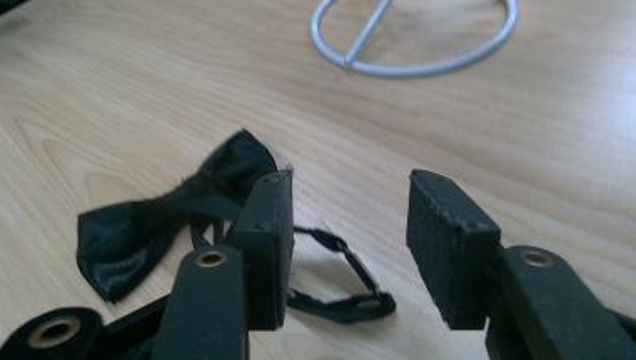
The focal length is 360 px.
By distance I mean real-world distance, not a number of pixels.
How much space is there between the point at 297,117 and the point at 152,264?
0.107m

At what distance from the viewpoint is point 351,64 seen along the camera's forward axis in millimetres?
221

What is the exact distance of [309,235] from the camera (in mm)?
161

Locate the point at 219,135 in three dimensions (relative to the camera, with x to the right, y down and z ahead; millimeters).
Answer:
(-57, -26, 212)

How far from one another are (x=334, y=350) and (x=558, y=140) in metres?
0.138

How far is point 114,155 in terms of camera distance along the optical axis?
22.0cm

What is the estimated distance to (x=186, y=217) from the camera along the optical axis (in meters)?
0.163

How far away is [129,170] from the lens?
20.9 centimetres

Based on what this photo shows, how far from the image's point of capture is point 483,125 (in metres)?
0.180

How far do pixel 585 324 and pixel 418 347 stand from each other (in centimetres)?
8.3

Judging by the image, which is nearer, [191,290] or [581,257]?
[191,290]

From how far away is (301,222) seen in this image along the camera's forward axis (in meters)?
0.166

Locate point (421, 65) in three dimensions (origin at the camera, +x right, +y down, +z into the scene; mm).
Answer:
(60, -66, 209)

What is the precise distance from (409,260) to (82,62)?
30.6 centimetres

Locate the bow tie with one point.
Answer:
(171,210)

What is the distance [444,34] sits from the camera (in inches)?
9.08

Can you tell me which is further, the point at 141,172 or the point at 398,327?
the point at 141,172

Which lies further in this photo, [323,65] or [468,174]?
[323,65]
